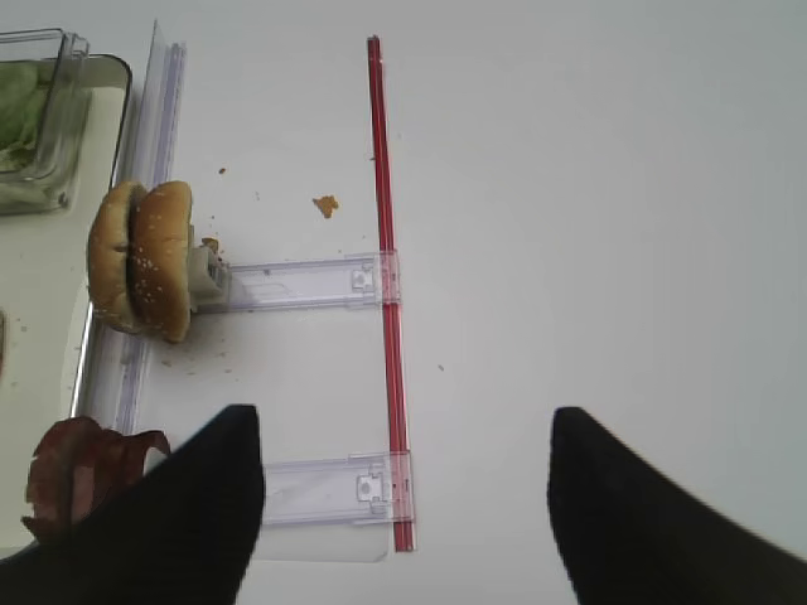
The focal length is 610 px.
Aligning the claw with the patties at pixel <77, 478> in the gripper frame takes 0.156 m left and 0.121 m down.
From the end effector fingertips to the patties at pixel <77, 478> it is 0.243 m.
